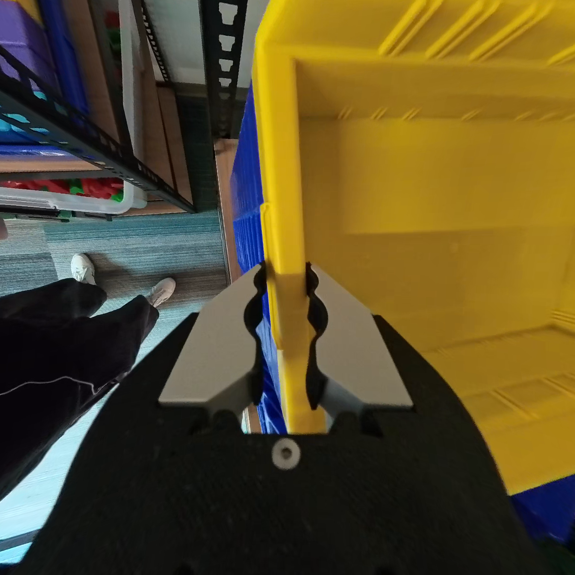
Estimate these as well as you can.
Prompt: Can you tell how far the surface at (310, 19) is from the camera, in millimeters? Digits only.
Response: 90

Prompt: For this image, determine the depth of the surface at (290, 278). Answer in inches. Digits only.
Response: 5.0

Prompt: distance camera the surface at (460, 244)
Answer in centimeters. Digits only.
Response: 20.2

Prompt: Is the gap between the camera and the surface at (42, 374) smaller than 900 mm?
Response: Yep

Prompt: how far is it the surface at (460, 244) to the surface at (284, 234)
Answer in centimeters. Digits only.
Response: 16.7

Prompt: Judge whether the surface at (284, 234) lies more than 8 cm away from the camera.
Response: Yep

